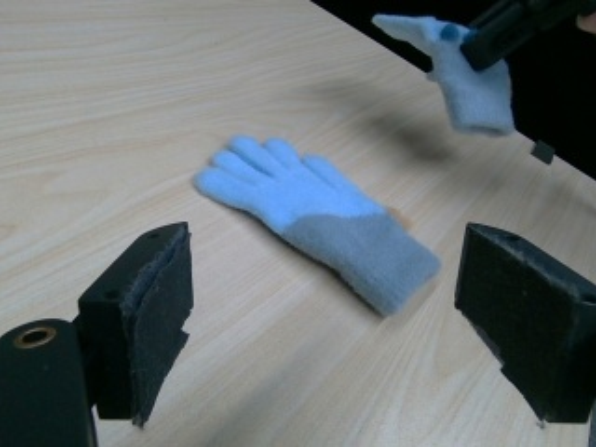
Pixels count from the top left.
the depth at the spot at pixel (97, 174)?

194 mm

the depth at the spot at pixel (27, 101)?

212 mm

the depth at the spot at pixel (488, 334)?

89 mm

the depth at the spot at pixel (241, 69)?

322 mm

